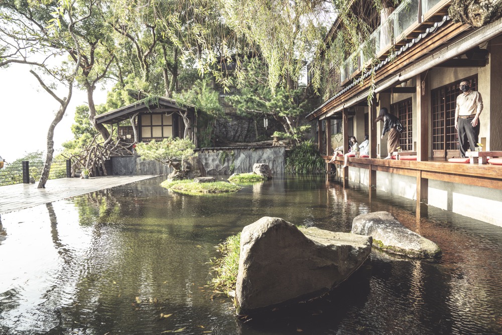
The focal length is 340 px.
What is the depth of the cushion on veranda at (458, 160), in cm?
602.7
